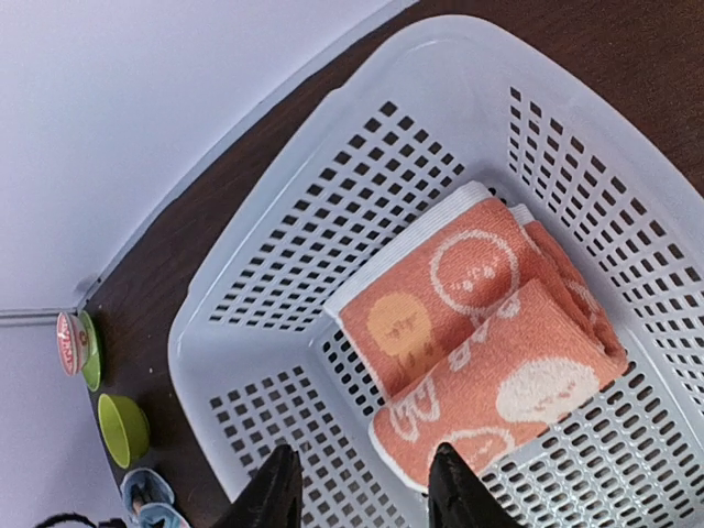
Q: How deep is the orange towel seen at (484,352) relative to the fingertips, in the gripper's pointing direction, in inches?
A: It's 2.9in.
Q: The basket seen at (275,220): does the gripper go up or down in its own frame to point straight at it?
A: Move the gripper up.
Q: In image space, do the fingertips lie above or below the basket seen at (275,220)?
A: In the 2D image, the fingertips are below the basket seen at (275,220).
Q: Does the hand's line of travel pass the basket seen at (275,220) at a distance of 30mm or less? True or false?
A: False
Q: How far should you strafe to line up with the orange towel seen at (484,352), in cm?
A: 5.8cm to the right, more or less.
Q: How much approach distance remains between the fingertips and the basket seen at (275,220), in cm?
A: 11.0cm or so.
